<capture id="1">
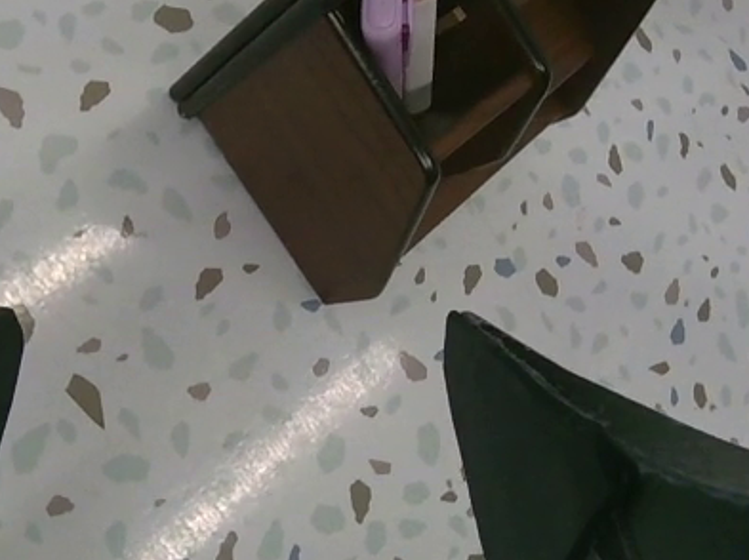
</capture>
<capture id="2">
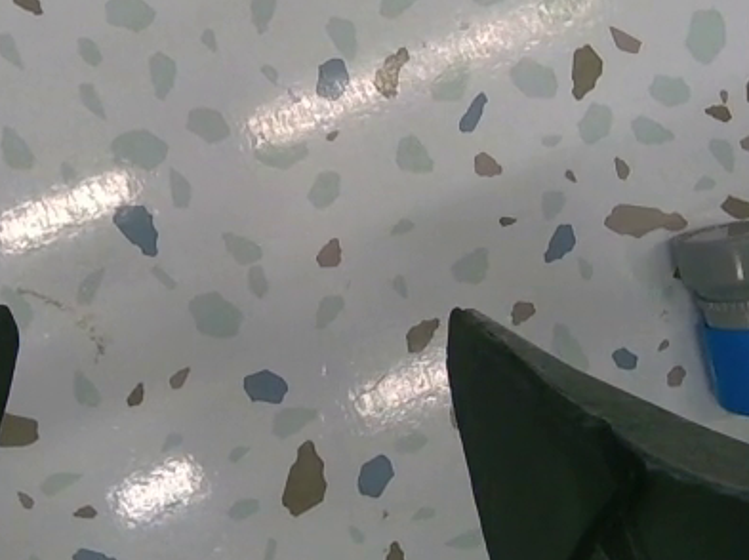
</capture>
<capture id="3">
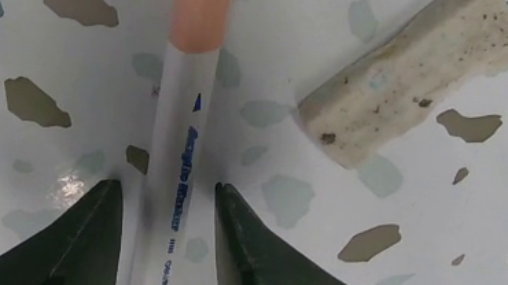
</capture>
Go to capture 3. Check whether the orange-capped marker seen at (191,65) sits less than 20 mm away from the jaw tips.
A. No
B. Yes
A. No
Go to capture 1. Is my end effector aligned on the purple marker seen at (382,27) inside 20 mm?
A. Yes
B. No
B. No
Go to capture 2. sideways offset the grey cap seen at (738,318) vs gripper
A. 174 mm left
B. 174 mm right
B. 174 mm right
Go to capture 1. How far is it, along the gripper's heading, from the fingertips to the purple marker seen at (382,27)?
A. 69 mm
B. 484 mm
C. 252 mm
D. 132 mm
D. 132 mm
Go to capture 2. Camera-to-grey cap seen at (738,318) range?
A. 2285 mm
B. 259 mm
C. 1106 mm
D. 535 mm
B. 259 mm
